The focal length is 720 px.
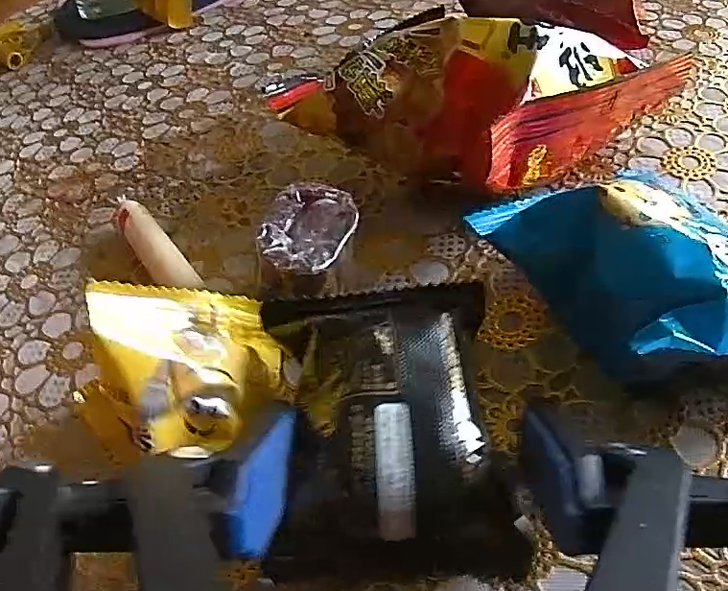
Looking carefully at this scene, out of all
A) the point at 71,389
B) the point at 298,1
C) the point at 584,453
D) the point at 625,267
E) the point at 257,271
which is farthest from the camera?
the point at 298,1

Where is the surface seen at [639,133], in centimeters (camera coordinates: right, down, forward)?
(9.9, -5.7, 24.0)

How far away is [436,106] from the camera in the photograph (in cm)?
20.4

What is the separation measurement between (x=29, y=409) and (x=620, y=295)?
0.540 ft

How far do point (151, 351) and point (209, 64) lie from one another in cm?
21.5

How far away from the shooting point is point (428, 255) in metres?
0.21

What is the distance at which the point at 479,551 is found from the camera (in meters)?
0.13

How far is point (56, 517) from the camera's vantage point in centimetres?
8.4

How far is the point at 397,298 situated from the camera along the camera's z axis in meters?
0.15

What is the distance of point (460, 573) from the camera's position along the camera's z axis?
0.14m

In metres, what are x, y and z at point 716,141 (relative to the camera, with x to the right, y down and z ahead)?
(0.126, -0.054, 0.230)

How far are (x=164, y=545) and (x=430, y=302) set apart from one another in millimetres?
88

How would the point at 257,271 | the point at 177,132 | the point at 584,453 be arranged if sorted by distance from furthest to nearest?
the point at 177,132 > the point at 257,271 > the point at 584,453

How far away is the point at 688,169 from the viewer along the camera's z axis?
0.22 m

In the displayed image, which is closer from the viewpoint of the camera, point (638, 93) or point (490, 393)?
point (490, 393)

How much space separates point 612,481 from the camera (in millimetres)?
105

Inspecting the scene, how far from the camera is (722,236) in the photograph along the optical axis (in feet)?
0.51

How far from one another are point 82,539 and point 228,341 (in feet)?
0.26

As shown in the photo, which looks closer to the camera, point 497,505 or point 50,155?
point 497,505

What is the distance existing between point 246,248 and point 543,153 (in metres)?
0.10

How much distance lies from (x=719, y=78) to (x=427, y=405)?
213mm

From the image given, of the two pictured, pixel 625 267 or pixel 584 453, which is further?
pixel 625 267

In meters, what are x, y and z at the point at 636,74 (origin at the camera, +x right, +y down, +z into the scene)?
(0.083, -0.067, 0.200)
